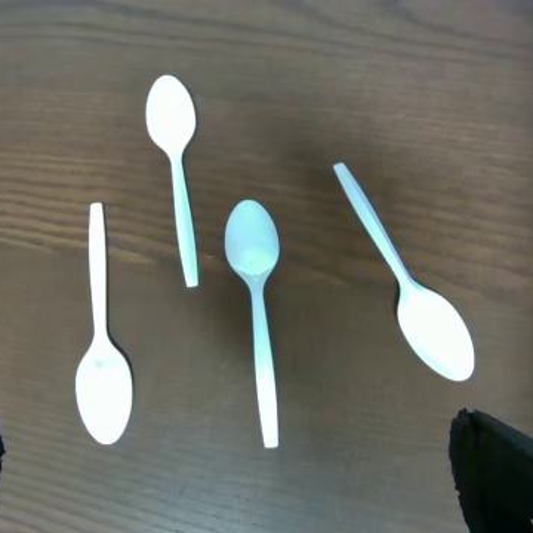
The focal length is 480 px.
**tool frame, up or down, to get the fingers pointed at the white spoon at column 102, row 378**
Go down.

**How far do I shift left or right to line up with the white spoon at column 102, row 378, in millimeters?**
Roughly 76 mm left.

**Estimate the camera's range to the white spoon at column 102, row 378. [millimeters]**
Approximately 317 mm.

